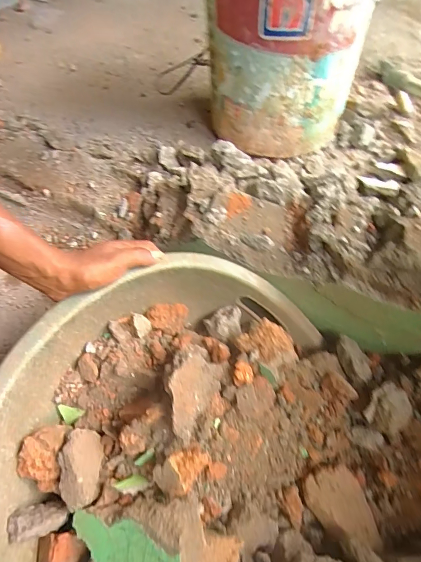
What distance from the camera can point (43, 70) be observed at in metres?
0.97

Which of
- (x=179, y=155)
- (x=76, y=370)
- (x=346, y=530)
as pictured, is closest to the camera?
(x=346, y=530)

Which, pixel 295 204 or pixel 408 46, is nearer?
pixel 295 204

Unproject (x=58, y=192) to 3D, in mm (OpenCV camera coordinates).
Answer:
(-294, -171, 704)

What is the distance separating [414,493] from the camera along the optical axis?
40.8cm

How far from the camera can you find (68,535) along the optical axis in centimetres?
37.1

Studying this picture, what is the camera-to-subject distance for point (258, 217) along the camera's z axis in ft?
1.74

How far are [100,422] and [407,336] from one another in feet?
1.28

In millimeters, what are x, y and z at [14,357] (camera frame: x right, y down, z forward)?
(-202, 79, 374)

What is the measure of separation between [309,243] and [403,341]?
0.552 feet

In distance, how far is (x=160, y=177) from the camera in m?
0.66

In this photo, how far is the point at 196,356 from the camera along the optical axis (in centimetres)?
40.3

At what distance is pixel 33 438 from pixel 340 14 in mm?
708

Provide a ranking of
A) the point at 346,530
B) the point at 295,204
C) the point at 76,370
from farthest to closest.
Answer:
the point at 295,204
the point at 76,370
the point at 346,530

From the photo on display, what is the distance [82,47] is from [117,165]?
547 mm

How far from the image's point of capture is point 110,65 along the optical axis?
98.5cm

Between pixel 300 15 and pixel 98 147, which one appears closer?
pixel 300 15

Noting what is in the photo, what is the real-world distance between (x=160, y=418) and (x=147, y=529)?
0.10 meters

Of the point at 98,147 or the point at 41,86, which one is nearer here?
the point at 98,147

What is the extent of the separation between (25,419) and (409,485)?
1.456 ft

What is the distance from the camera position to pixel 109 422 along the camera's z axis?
17.64 inches

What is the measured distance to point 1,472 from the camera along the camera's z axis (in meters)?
0.38

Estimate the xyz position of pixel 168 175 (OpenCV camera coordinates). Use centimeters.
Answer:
(-7.7, -19.2, 65.9)
